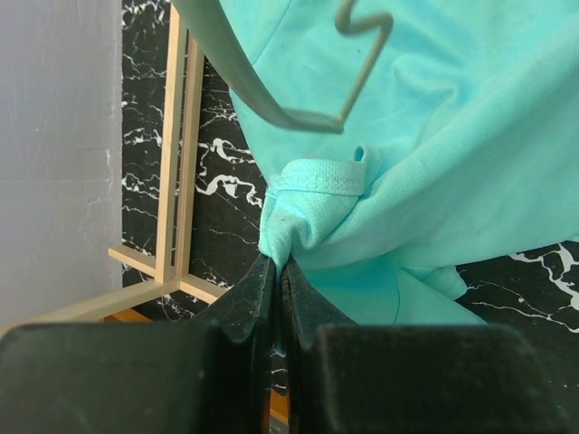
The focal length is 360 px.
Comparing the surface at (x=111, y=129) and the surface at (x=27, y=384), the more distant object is the surface at (x=111, y=129).
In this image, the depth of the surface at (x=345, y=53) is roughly 296 mm.
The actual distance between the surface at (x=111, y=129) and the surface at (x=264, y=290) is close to 471 mm.
